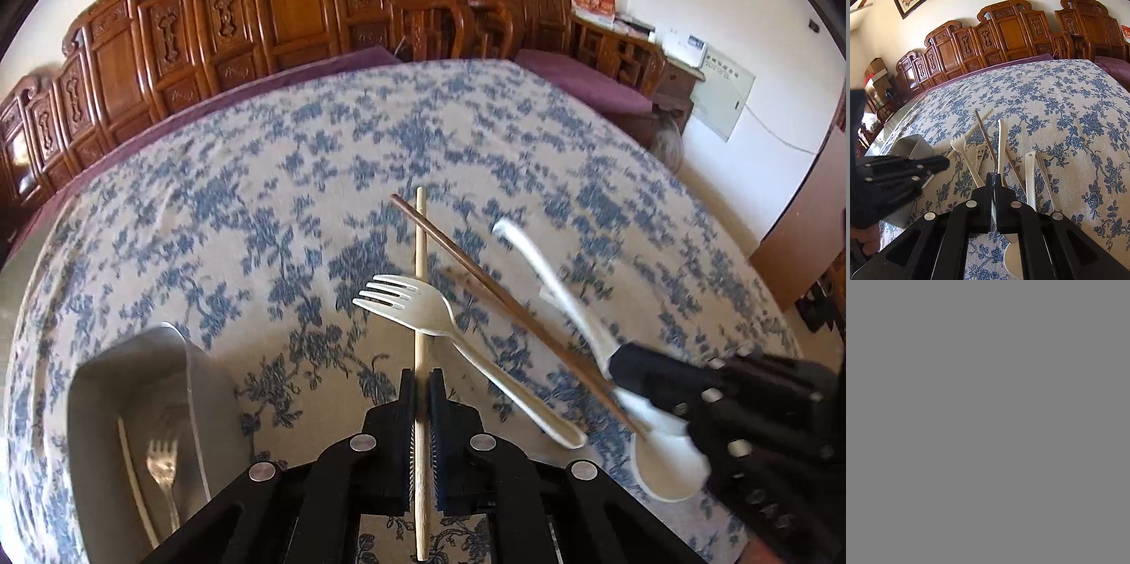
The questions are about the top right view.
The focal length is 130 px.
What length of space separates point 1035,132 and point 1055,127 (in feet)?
0.126

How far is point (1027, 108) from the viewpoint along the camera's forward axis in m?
0.283

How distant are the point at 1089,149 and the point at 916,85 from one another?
194.1 cm

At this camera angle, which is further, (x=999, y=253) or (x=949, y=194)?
(x=949, y=194)

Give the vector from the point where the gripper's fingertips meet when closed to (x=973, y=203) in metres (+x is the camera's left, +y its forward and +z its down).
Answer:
(0.015, -0.050, -0.002)

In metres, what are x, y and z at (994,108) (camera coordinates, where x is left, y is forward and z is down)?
(-0.010, 0.329, -0.079)

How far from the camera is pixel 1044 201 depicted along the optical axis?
0.469 ft

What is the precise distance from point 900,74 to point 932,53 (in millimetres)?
712

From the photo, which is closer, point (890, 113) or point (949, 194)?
point (949, 194)

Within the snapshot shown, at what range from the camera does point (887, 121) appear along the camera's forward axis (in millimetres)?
1319

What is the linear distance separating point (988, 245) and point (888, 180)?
0.441 feet

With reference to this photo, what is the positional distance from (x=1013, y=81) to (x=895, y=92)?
6.306ft

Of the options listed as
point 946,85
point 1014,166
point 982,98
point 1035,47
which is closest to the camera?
point 1014,166

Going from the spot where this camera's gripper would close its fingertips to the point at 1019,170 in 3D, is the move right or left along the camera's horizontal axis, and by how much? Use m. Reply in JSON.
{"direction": "right", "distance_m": 0.039}

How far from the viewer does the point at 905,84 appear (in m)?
1.552

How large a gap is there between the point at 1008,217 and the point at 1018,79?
44.4cm

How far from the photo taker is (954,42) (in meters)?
1.079

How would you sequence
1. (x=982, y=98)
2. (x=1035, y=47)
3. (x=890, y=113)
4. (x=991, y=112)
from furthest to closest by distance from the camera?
(x=890, y=113) > (x=1035, y=47) > (x=982, y=98) > (x=991, y=112)

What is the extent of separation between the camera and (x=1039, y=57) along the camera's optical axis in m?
0.897

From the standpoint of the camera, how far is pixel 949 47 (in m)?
1.128

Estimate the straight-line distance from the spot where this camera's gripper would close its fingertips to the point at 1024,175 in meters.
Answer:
0.069

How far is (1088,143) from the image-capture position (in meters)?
0.169

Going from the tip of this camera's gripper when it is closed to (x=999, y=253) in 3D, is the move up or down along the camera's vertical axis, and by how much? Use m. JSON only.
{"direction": "down", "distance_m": 0.092}

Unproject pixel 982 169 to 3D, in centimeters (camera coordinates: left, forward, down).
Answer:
(1.2, 21.3, 4.7)

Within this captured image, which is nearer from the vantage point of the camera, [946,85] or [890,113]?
[946,85]

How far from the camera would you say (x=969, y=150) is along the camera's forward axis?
0.831ft

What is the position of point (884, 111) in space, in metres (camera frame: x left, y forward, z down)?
(1.482, 1.398, -0.424)
